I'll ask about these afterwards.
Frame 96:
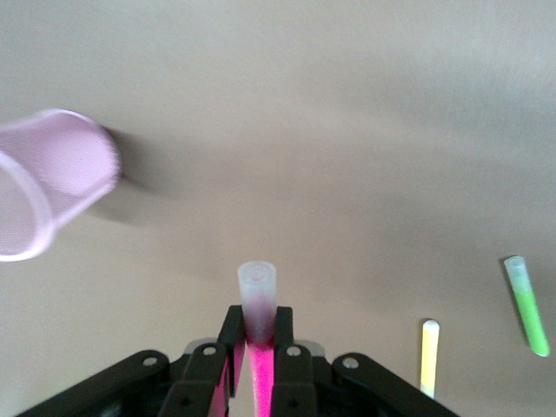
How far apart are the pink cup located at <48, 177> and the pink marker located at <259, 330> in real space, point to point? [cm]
A string stretched from the pink cup located at <48, 177> to the pink marker located at <259, 330> would measure 18.1 cm.
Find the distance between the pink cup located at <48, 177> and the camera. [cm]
Seen from the camera, the pink cup located at <48, 177> lies at a depth of 22.4 cm.
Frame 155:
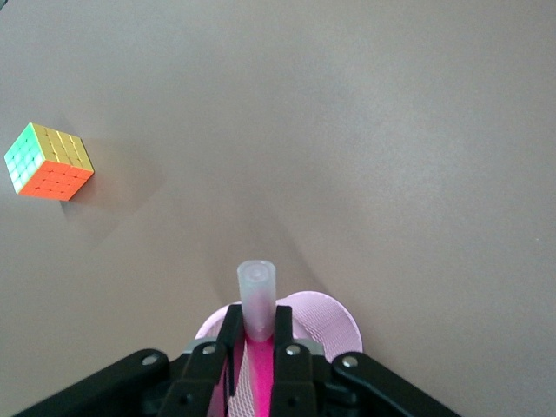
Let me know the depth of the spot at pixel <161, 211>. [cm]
The spot at pixel <161, 211> appears at a camera distance of 35.6 cm.
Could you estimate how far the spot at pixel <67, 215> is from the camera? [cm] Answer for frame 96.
The distance between the lens and the spot at pixel <67, 215> is 24.4 cm.
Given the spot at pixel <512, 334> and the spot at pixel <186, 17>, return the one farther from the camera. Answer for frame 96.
Of the spot at pixel <512, 334> and the spot at pixel <186, 17>, the one with the larger depth is the spot at pixel <512, 334>.
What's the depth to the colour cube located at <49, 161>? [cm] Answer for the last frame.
The z-distance from the camera to the colour cube located at <49, 161> is 36.0 cm.
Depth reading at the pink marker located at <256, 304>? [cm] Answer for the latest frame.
Along the camera's viewing axis, the pink marker located at <256, 304> is 14.4 cm out.
